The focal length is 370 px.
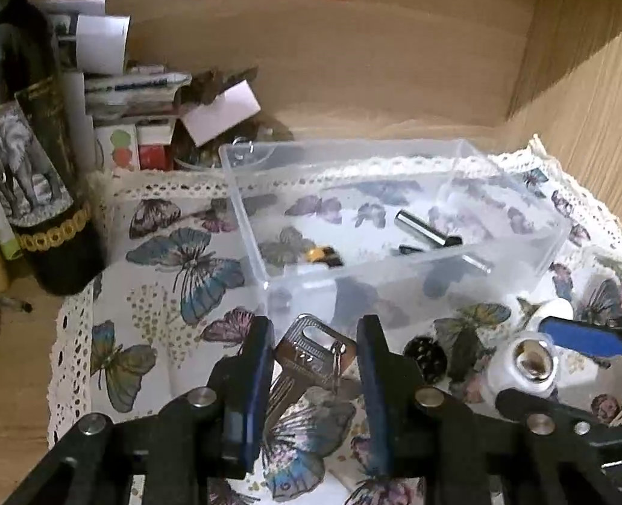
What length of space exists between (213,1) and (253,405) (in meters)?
0.38

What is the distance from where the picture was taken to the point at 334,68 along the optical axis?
1.323ft

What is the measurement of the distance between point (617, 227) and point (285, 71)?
1.562 ft

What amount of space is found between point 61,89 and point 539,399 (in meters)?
0.33

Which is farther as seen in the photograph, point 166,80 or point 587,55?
point 587,55

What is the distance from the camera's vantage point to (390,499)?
16.4 cm

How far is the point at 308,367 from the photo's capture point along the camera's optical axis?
0.12m

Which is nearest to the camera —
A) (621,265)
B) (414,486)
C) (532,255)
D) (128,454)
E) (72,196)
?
(128,454)

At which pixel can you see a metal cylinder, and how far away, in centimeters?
(429, 228), 33.5 centimeters

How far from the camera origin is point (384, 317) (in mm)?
239

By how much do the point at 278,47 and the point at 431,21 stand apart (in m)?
0.21

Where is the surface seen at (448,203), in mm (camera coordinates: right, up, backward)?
(155, 54, -395)

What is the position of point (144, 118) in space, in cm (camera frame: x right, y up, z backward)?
(-13.5, 10.7, -26.3)

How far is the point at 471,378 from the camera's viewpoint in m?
0.23

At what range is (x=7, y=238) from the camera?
0.23 metres

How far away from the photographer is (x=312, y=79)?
0.40 meters

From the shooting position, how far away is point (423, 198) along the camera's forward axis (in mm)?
404

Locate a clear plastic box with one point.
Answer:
(396, 207)

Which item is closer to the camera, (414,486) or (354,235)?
(414,486)

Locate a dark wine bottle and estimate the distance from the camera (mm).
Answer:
(16, 117), 154 mm
